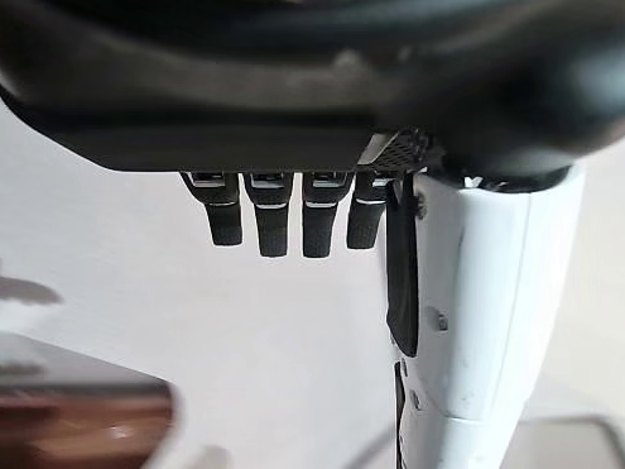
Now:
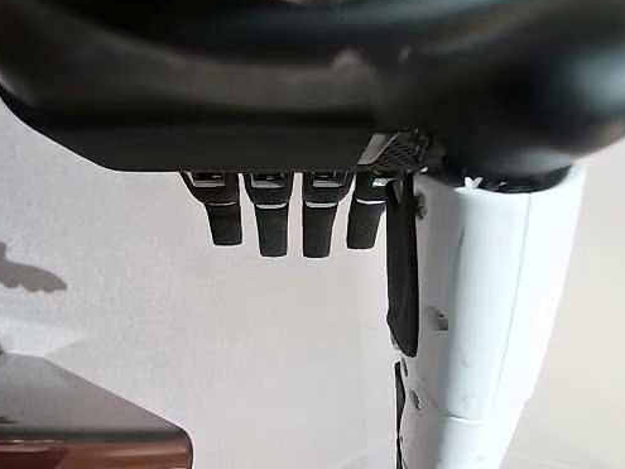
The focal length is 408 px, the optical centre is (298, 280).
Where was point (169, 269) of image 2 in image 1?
[147, 236]
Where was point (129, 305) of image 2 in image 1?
[107, 275]
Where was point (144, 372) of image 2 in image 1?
[131, 343]
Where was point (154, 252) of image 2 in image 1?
[128, 218]
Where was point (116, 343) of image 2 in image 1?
[98, 315]
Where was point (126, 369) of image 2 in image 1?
[111, 341]
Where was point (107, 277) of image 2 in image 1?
[80, 246]
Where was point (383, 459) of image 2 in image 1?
[382, 416]
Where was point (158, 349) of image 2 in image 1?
[143, 319]
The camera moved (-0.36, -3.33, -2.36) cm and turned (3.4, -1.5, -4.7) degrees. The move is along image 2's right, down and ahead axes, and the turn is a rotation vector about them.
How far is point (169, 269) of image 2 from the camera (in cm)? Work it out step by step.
In image 1: (147, 236)
Lens distortion: small
Corrected for the turn = (147, 236) rotated by (-3.4, 1.5, 4.7) degrees = (163, 249)
Shift in y = 249 - 269 = -20 px
Pixels from centre = 249 - 280 = -31 px
Depth = (focal length * move down - pixels from centre * move ahead) / shift = (408 * (-3.33) - (-31) * (-2.36)) / (-20) = (-1358.64 - 73.16) / (-20) = -1431.8 / (-20) = 71.6 cm
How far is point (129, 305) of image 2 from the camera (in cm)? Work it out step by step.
In image 1: (107, 275)
Lens distortion: small
Corrected for the turn = (107, 275) rotated by (-3.4, 1.5, 4.7) degrees = (120, 284)
Shift in y = 284 - 305 = -21 px
Pixels from centre = 284 - 280 = 4 px
Depth = (focal length * move down - pixels from centre * move ahead) / shift = (408 * (-3.33) - 4 * (-2.36)) / (-21) = (-1358.64 - (-9.44)) / (-21) = -1349.2 / (-21) = 64.2 cm
